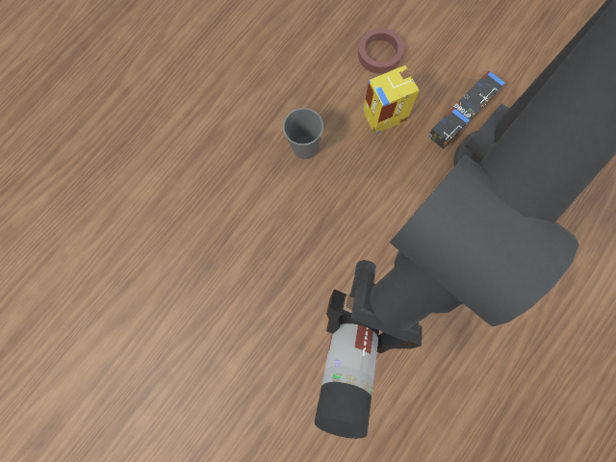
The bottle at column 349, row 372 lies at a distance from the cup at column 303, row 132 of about 56.1 cm.
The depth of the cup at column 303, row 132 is 85.3 cm.
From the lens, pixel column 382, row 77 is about 76.0 cm away.
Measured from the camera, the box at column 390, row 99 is 74.9 cm away.
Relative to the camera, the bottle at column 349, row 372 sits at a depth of 44.4 cm.
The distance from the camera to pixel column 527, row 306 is 28.4 cm.
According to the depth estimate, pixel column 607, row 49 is 28.4 cm from the camera.
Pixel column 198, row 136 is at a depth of 88.4 cm.
